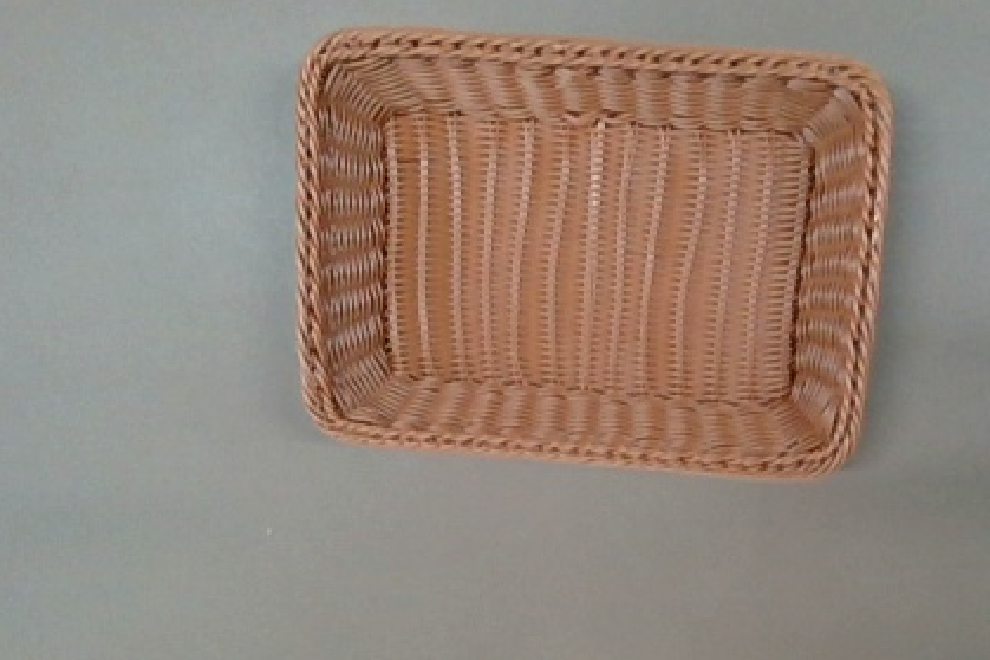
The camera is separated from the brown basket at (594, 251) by 0.595 m.
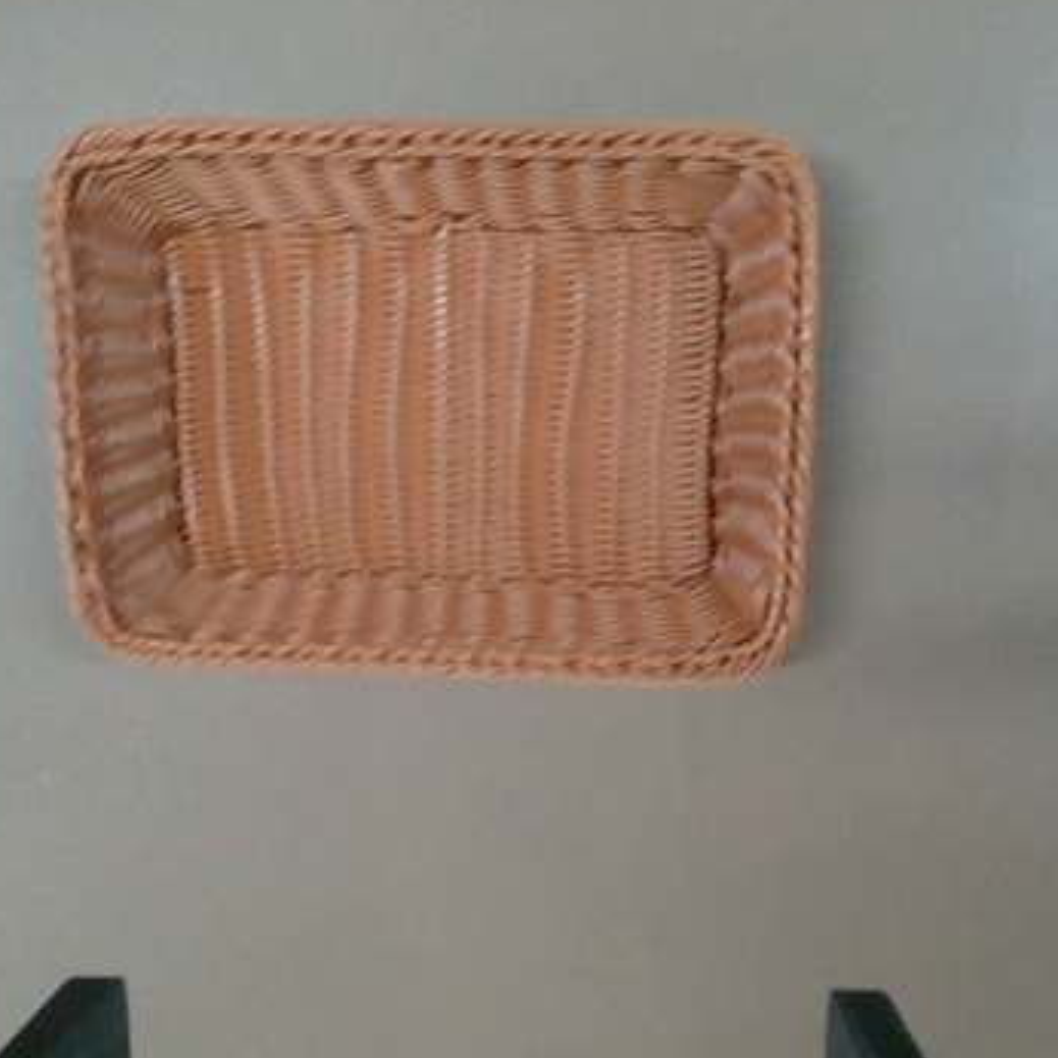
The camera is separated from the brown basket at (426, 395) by 0.588 m.
